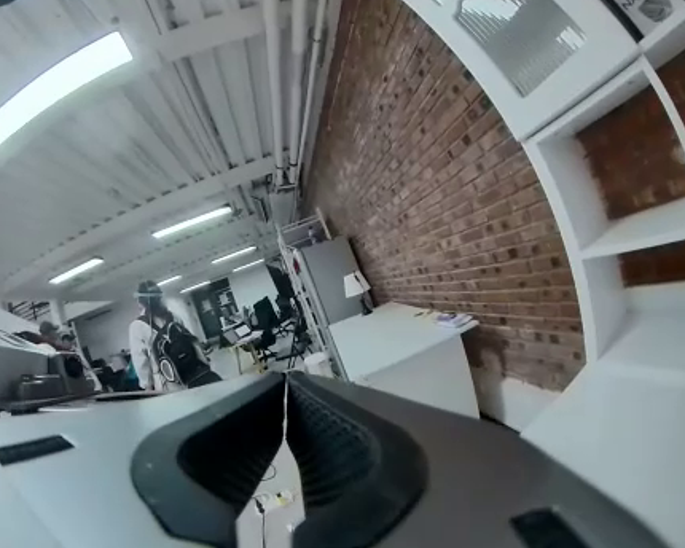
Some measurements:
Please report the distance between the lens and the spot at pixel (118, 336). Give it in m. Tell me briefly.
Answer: Roughly 3.13 meters from the viewpoint.
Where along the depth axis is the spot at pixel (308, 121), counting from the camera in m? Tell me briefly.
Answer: Maybe 1.87 meters.
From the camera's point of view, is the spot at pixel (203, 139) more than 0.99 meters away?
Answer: yes
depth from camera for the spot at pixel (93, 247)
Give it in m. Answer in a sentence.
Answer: It's 2.38 meters away.
